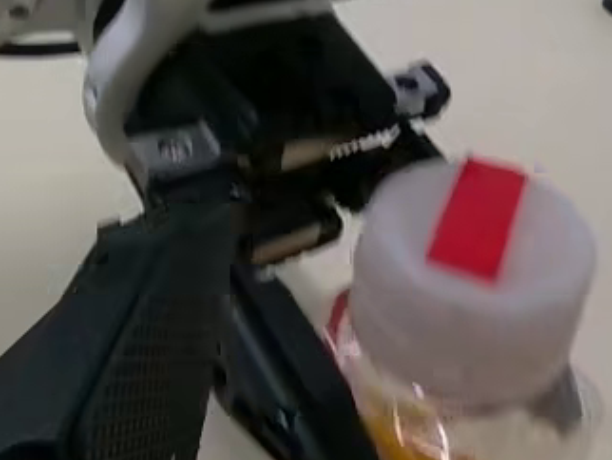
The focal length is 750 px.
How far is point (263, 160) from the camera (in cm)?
15.1
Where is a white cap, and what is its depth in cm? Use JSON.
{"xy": [478, 341], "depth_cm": 11.1}
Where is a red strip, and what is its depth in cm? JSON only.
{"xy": [470, 242], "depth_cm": 11.9}
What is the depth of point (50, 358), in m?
0.063
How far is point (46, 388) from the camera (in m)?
0.060
